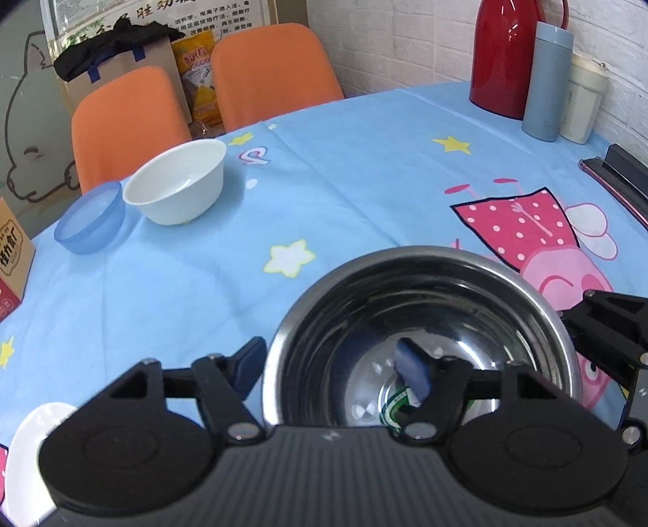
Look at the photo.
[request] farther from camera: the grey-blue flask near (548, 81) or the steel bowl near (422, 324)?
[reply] grey-blue flask
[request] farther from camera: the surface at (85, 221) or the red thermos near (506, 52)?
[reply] red thermos near (506, 52)
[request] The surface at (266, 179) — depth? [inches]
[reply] 11.6
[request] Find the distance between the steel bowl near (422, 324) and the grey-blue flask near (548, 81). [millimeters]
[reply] 396
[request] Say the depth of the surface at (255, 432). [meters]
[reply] 0.060
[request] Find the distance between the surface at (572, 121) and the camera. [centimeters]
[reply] 31.6
